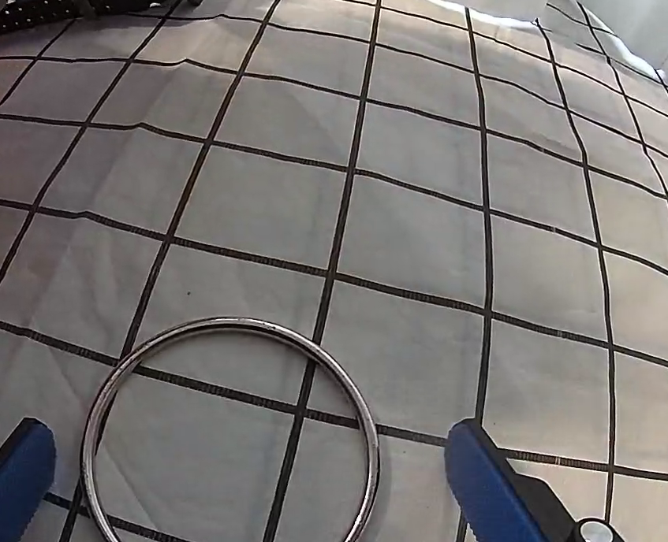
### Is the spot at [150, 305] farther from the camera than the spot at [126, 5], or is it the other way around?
spot at [126, 5]

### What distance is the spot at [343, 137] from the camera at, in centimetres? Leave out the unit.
16.1

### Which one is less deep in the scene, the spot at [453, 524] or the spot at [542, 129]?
spot at [453, 524]

